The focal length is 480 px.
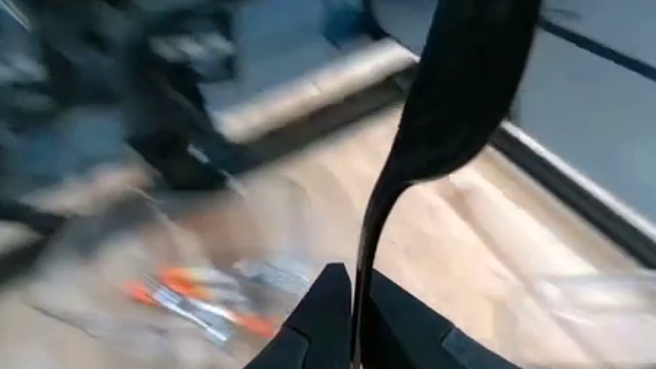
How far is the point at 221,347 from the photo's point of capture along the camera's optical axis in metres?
0.47

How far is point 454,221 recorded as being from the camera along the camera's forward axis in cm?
52.3

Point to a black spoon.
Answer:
(463,49)

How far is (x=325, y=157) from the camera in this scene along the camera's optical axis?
66.2cm

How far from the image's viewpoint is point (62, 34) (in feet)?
1.01

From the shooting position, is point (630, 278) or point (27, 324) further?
point (27, 324)

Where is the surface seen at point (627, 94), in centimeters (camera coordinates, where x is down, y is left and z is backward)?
(-35.5, -118.2, -190.0)

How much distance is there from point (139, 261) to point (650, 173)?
5.433 ft

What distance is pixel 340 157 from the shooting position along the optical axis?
0.65 metres

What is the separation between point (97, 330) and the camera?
1.743 ft

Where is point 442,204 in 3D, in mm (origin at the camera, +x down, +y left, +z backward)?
(23, -132, -547)

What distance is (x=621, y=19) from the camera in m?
2.29

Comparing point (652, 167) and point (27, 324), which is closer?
point (27, 324)

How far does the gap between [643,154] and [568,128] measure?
0.898ft

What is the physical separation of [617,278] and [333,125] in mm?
408

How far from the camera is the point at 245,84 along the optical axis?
2666 mm

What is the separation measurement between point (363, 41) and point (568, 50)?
3.444ft
